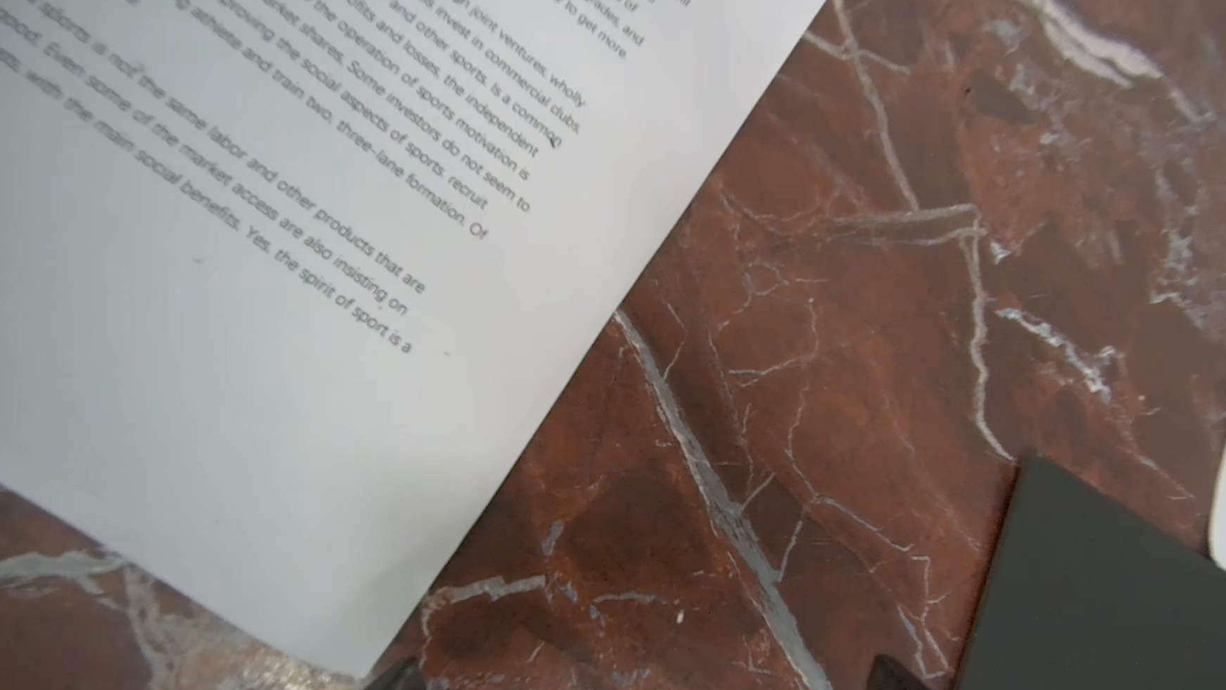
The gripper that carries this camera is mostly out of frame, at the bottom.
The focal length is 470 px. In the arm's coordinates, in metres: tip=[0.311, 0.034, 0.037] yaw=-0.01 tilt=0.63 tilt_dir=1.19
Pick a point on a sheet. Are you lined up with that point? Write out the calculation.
Sheet: pixel (325, 217)
Spot straight below the gripper: (611, 641)
Error right in the image ~ -0.069 m
Error up in the image ~ 0.095 m
Image right, in the arm's axes = (cos(yaw), sin(yaw)) = (cos(-0.01), sin(-0.01)) = (1.000, -0.010)
Image up, in the arm's axes = (-sin(yaw), cos(yaw)) = (0.010, 1.000)
Move = error right * image right + error up * image up = -0.069 * (1.000, -0.010) + 0.095 * (0.010, 1.000) = (-0.068, 0.096) m
Target = tip + move = (0.311, 0.034) + (-0.068, 0.096) = (0.243, 0.130) m
Distance to move = sqrt((-0.068)**2 + 0.096**2) = 0.118 m
Lined up (within 0.02 m)? 0.118 >= 0.02, so no
